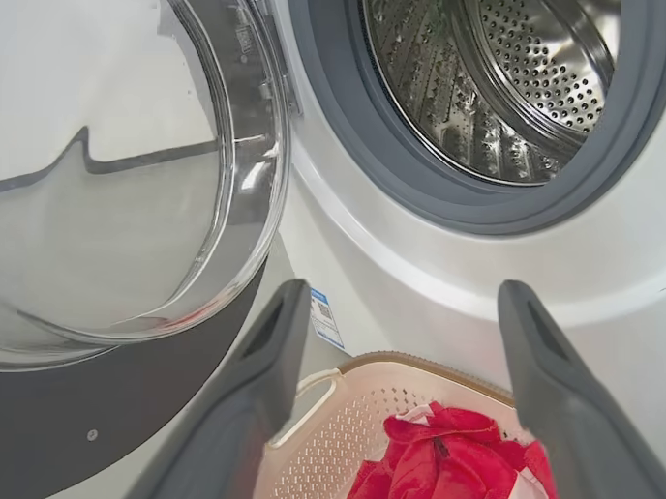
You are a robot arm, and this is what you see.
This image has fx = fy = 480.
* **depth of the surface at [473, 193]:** 385 millimetres
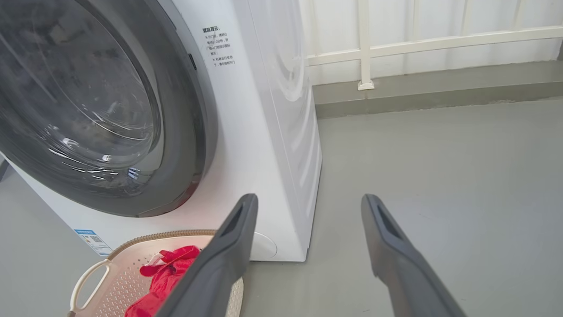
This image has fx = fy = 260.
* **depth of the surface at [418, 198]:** 610 millimetres
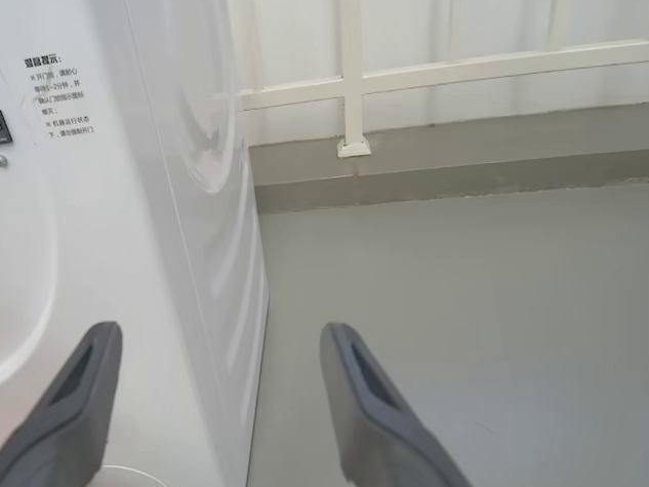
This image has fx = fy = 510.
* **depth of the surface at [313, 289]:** 802 millimetres
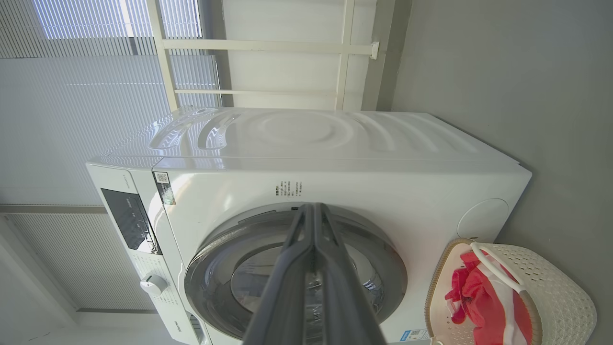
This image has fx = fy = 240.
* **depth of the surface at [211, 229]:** 418 millimetres
